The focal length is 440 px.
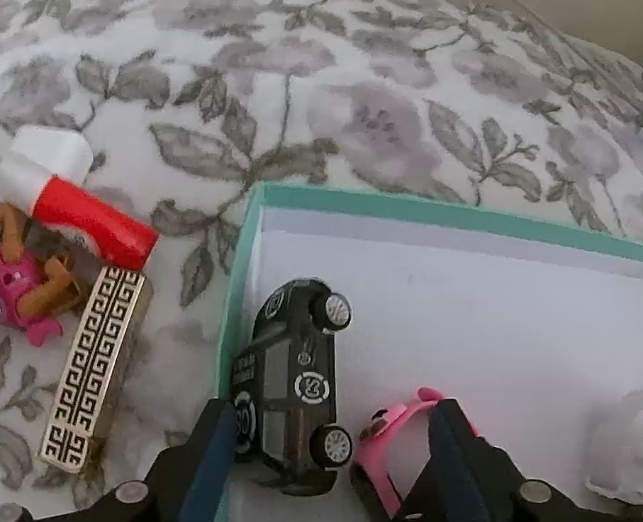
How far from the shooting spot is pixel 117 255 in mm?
156

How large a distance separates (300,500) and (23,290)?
0.13 metres

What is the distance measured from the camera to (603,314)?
19.7 centimetres

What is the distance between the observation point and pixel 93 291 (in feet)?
0.50

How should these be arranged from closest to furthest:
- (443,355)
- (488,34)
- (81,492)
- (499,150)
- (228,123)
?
(81,492) < (443,355) < (228,123) < (499,150) < (488,34)

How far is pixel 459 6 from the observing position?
1.050 feet

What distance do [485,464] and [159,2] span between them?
0.34 meters

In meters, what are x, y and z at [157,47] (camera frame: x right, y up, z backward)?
(-0.103, 0.138, -0.239)

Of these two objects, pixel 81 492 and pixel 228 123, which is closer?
pixel 81 492

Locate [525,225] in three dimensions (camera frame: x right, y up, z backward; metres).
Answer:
(0.092, 0.017, -0.182)

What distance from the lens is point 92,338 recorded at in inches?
5.67

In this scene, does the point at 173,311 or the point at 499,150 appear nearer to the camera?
the point at 173,311

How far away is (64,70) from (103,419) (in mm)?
216

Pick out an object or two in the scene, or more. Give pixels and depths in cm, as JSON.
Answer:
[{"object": "black toy car", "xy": [296, 378], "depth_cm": 12.7}]

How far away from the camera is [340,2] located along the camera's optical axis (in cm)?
28.9

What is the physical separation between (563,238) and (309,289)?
130 millimetres

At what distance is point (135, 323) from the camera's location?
0.16 metres

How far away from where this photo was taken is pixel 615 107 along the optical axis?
0.30 m
